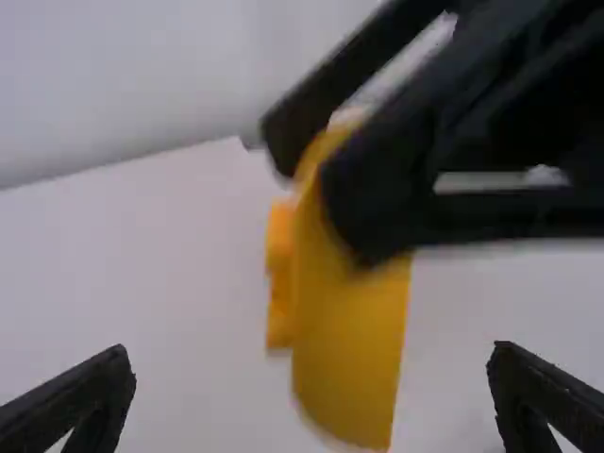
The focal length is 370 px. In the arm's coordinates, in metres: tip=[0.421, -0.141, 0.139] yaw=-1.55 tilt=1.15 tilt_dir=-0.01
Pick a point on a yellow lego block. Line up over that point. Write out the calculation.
Yellow lego block: at (349, 362)
Going straight down, the gripper lands at: (311, 363)
Error right in the image ≈ 0.005 m
Error up in the image ≈ -0.011 m
Image right, in the arm's axes = (cos(yaw), sin(yaw)) = (cos(-1.55), sin(-1.55)) = (0.021, -1.000)
Image up, in the arm's axes = (-sin(yaw), cos(yaw)) = (1.000, 0.021)
Move = error right × image right + error up × image up = 0.005 × (0.021, -1.000) + (-0.011) × (1.000, 0.021) = (-0.011, -0.005) m
Goal = tip + move = (0.421, -0.141) + (-0.011, -0.005) = (0.410, -0.146) m
Length of the move = √((-0.011)² + (-0.005)²) = 0.012 m
Already lined up (within 0.02 m)? 0.012 < 0.02, so yes
